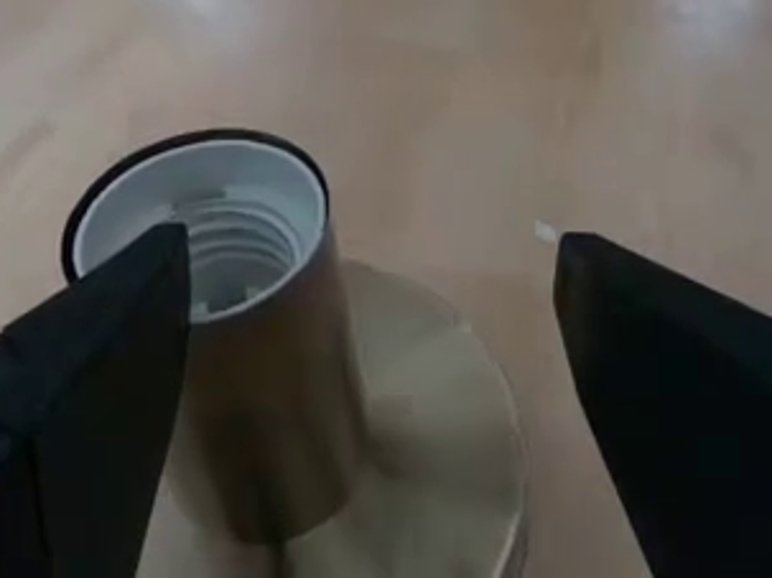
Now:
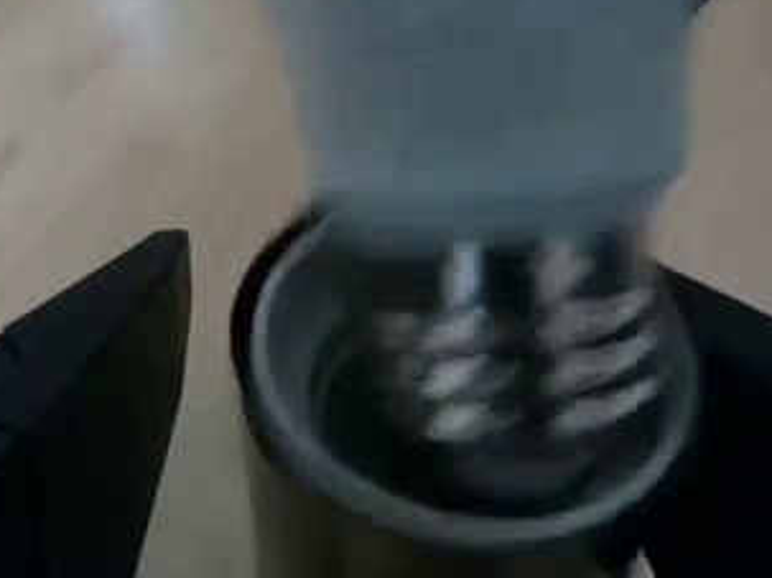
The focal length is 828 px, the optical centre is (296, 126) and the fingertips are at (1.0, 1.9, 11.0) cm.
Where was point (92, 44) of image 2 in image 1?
[116, 32]
